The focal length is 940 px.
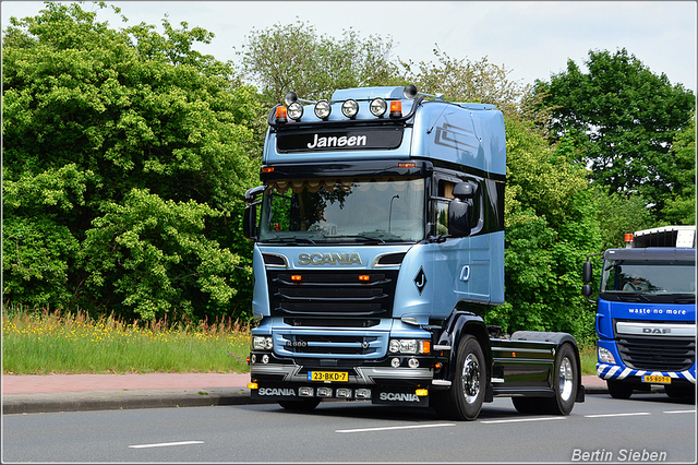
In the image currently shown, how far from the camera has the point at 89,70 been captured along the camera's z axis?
101ft

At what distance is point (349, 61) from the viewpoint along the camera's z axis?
45844 mm

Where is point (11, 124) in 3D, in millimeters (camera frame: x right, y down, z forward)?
(-11124, -3540, 30875)

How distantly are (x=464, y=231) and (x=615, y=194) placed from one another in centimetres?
4373

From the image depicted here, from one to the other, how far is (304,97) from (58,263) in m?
16.5

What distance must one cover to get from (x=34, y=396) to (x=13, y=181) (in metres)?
20.2

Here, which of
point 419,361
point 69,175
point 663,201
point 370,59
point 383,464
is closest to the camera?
point 383,464

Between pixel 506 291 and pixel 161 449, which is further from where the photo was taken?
pixel 506 291

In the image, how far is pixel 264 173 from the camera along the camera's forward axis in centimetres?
1262

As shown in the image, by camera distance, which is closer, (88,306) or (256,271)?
(256,271)

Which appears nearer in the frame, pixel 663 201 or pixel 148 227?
pixel 148 227

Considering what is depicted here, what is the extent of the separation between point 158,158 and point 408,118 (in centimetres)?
2231

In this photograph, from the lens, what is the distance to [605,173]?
54875 mm

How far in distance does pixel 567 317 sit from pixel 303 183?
26.9m

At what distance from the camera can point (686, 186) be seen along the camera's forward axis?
5291 centimetres

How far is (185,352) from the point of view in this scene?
1867cm

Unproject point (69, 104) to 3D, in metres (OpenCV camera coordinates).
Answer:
(-9.20, -4.21, 30.81)

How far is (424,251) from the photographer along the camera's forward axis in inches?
460

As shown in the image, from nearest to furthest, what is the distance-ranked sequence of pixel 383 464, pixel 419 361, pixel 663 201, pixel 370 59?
pixel 383 464 → pixel 419 361 → pixel 370 59 → pixel 663 201

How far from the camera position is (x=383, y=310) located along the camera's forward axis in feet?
38.3

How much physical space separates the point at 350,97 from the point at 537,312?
79.0ft

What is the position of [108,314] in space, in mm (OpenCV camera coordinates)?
(-8463, 2898, 32969)

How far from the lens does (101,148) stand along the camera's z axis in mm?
32594
